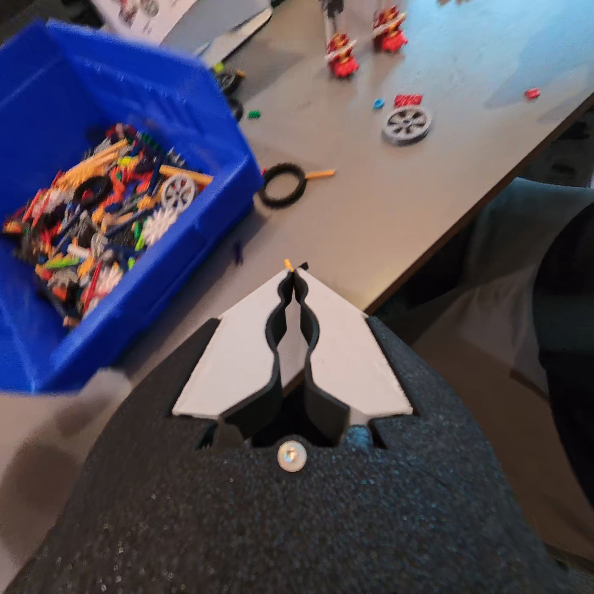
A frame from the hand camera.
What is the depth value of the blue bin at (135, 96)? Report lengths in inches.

8.8 in.

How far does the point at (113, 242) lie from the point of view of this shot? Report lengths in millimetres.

I'd say 244 mm.

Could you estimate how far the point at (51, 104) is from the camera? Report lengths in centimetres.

I'd estimate 27.8 cm.

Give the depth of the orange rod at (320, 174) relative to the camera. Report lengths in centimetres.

Looks like 21.9 cm.

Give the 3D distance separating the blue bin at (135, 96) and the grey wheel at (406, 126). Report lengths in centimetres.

About 24.2 cm.

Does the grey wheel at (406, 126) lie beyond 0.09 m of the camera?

yep

